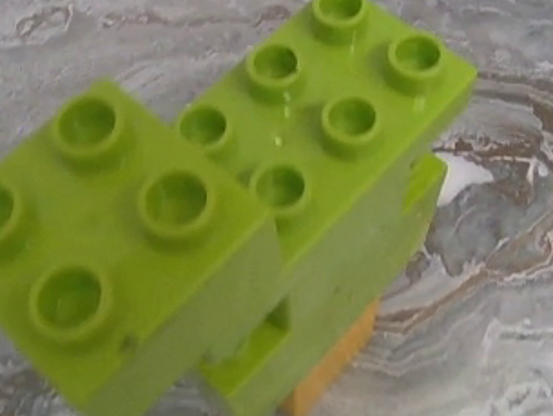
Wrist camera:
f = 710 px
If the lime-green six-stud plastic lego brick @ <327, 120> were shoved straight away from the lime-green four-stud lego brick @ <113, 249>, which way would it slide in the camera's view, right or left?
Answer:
Right.
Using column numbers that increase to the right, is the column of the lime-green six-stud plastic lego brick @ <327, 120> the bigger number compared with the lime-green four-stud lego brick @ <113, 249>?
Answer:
Yes.
